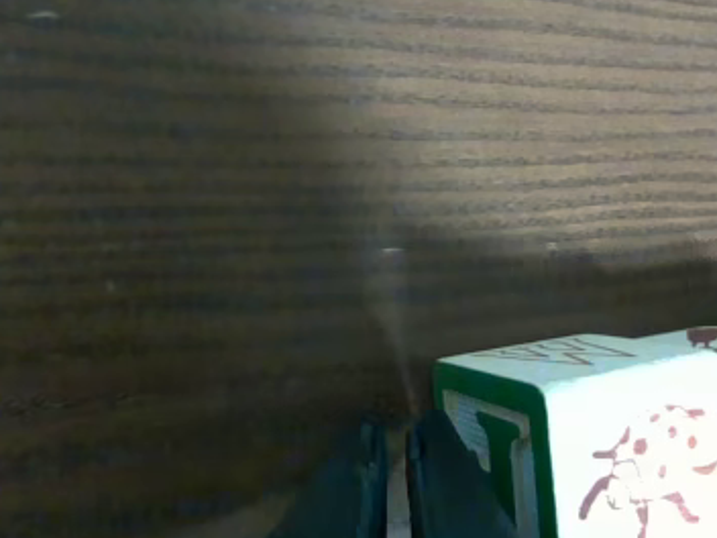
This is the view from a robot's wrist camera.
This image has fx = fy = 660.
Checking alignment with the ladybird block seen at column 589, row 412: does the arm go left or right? right
